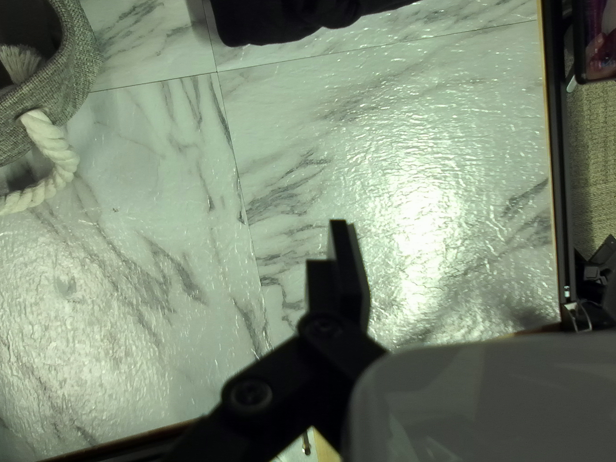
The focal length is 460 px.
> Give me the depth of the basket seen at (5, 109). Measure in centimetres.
26 centimetres
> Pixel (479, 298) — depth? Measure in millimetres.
486 millimetres
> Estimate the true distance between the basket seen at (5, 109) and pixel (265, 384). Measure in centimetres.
26 centimetres
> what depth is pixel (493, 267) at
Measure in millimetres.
485 millimetres
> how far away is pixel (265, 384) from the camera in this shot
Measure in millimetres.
92 millimetres
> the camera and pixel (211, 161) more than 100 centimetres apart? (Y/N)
N
